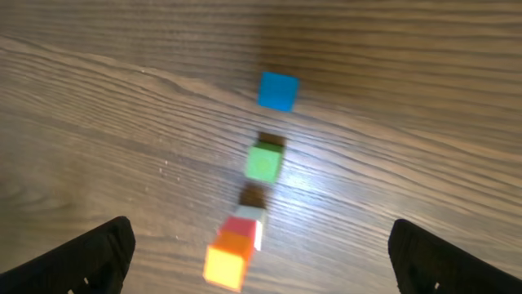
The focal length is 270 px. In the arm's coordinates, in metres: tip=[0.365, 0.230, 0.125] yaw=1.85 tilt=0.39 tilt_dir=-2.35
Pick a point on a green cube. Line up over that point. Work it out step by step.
Green cube: at (265, 152)
Spot straight below the gripper: (294, 159)
Gap right in the image ~ -0.020 m
Gap up in the image ~ 0.010 m
Image right, in the arm's axes = (cos(yaw), sin(yaw)) = (cos(1.85), sin(1.85)) = (-0.276, 0.961)
Image up, in the arm's axes = (-sin(yaw), cos(yaw)) = (-0.961, -0.276)
Move = gap right * image right + gap up * image up = -0.020 * (-0.276, 0.961) + 0.010 * (-0.961, -0.276) = (-0.004, -0.022) m
Target = tip + move = (0.365, 0.230) + (-0.004, -0.022) = (0.361, 0.208) m
Length of the move = sqrt((-0.004)**2 + (-0.022)**2) = 0.022 m
Lined up to begin with (within 0.02 m)? 0.022 >= 0.02, so no
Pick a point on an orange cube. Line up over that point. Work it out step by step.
Orange cube: at (231, 250)
Spot straight below the gripper: (294, 159)
Gap right in the image ~ -0.035 m
Gap up in the image ~ -0.053 m
Image right, in the arm's axes = (cos(yaw), sin(yaw)) = (cos(1.85), sin(1.85)) = (-0.276, 0.961)
Image up, in the arm's axes = (-sin(yaw), cos(yaw)) = (-0.961, -0.276)
Move = gap right * image right + gap up * image up = -0.035 * (-0.276, 0.961) + (-0.053) * (-0.961, -0.276) = (0.061, -0.019) m
Target = tip + move = (0.365, 0.230) + (0.061, -0.019) = (0.426, 0.211) m
Length of the move = sqrt(0.061**2 + (-0.019)**2) = 0.064 m
Lined up to begin with (within 0.02 m)? 0.064 >= 0.02, so no
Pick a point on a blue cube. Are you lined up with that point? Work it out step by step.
Blue cube: at (280, 86)
Spot straight below the gripper: (294, 159)
Gap right in the image ~ -0.010 m
Gap up in the image ~ 0.062 m
Image right, in the arm's axes = (cos(yaw), sin(yaw)) = (cos(1.85), sin(1.85)) = (-0.276, 0.961)
Image up, in the arm's axes = (-sin(yaw), cos(yaw)) = (-0.961, -0.276)
Move = gap right * image right + gap up * image up = -0.010 * (-0.276, 0.961) + 0.062 * (-0.961, -0.276) = (-0.057, -0.027) m
Target = tip + move = (0.365, 0.230) + (-0.057, -0.027) = (0.308, 0.203) m
Length of the move = sqrt((-0.057)**2 + (-0.027)**2) = 0.063 m
Lined up (within 0.02 m)? 0.063 >= 0.02, so no
